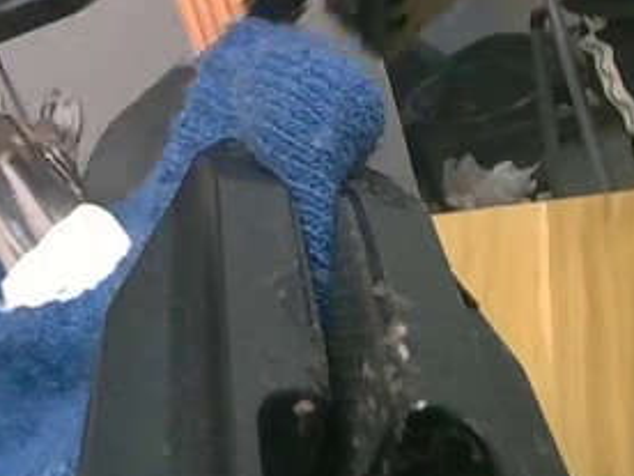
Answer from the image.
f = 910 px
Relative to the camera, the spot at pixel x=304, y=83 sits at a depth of 89 mm.
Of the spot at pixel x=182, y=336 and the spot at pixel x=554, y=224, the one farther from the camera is the spot at pixel x=554, y=224.
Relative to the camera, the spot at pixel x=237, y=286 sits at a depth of 69 mm.
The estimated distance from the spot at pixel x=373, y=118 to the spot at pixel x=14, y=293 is 56 mm.
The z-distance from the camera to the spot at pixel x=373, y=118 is 90 mm.
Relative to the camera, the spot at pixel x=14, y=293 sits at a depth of 117 mm.
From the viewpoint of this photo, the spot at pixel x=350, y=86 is 90 mm away.
